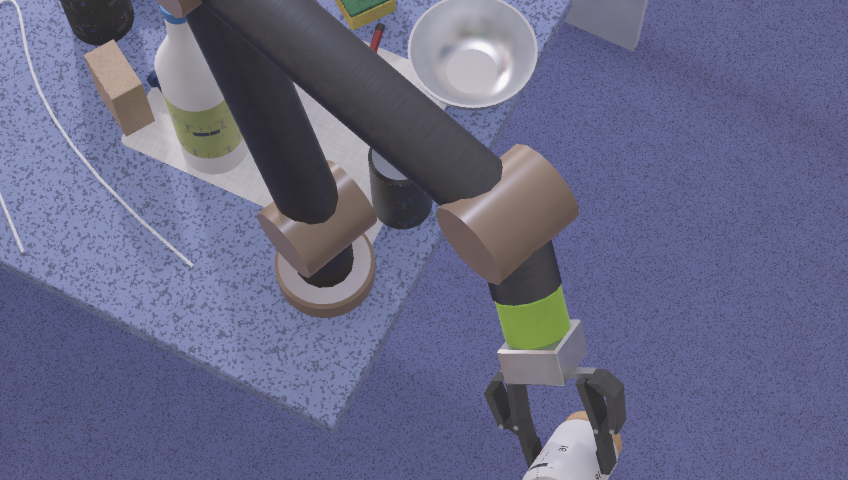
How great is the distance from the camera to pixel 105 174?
179.0 centimetres

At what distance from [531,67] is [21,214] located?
58.1 cm

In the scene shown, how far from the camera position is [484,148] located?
1334 millimetres

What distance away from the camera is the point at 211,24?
1350 mm

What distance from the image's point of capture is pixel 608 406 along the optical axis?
1.382 meters

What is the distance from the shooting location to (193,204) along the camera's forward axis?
177.5cm

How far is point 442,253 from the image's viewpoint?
240.8 cm

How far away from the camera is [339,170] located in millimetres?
1585

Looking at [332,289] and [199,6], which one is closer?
[199,6]

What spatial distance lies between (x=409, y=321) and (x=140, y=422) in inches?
16.23

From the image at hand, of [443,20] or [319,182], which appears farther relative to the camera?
[443,20]

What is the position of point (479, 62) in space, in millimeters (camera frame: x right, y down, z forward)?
(63, -201, 1836)

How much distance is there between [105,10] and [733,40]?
113.1 cm

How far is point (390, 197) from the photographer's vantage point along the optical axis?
168.3 cm

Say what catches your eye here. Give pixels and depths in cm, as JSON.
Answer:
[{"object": "box", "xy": [119, 87], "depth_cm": 173.1}, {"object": "bowl", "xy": [472, 52], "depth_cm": 184.1}]

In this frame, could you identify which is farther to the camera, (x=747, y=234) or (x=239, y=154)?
(x=747, y=234)

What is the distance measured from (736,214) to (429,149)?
121.0cm

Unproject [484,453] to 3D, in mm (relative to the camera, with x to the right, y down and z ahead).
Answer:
(85, 302, 2288)
